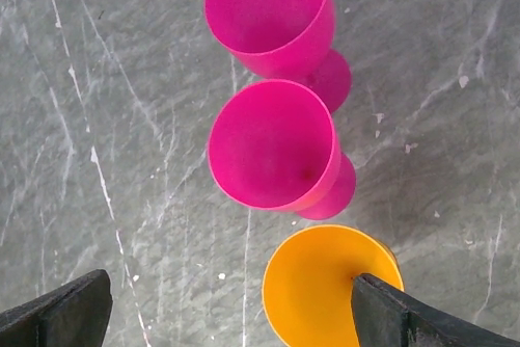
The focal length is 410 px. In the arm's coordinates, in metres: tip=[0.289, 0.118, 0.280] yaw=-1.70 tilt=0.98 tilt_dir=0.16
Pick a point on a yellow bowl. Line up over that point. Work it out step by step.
Yellow bowl: pixel (313, 268)
Going straight down, the gripper lands at: (321, 264)
Error right in the image: about -0.006 m
Error up in the image: about -0.004 m
Image right, in the arm's axes = (cos(yaw), sin(yaw)) = (cos(-1.70), sin(-1.70)) = (-0.129, -0.992)
Image up, in the arm's axes = (-sin(yaw), cos(yaw)) = (0.992, -0.129)
Move = error right * image right + error up * image up = -0.006 * (-0.129, -0.992) + (-0.004) * (0.992, -0.129) = (-0.003, 0.006) m
New position = tip + move = (0.289, 0.118) + (-0.003, 0.006) = (0.286, 0.124) m
Distance to move = sqrt((-0.003)^2 + 0.006^2) = 0.007 m
Already lined up (within 0.02 m)? 0.007 < 0.02, so yes
